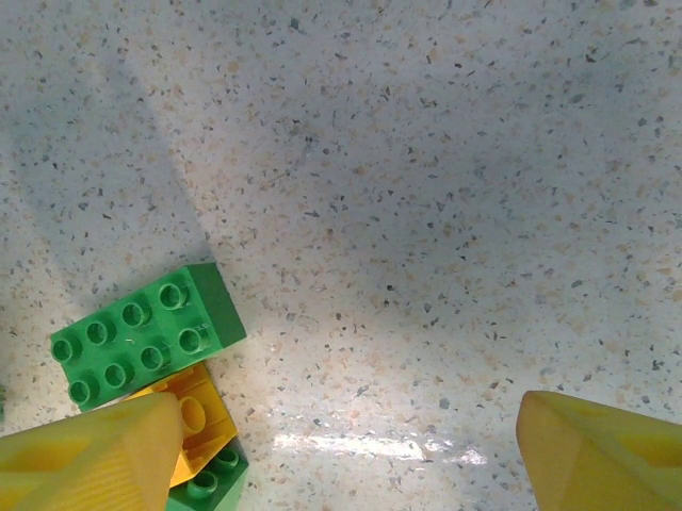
Query: What distance separates the spot at pixel (x=534, y=382) from the camera in m?
Result: 0.138 m.
Query: What's the camera depth reading for the spot at pixel (x=503, y=260) in m?
Result: 0.138 m.
Query: Tell me the distance from the viewpoint to the spot at pixel (x=115, y=200). Answer in m.
Result: 0.166 m.
Query: Is the spot at pixel (x=552, y=366) more than 0.09 m from where the picture was taken?
Result: Yes.
Query: At what distance from the camera does the spot at pixel (x=325, y=279) appear in m?
Result: 0.150 m.
Query: Next, the distance between the spot at pixel (x=534, y=382) and the spot at pixel (x=503, y=260). Answer in m.
Result: 0.042 m.
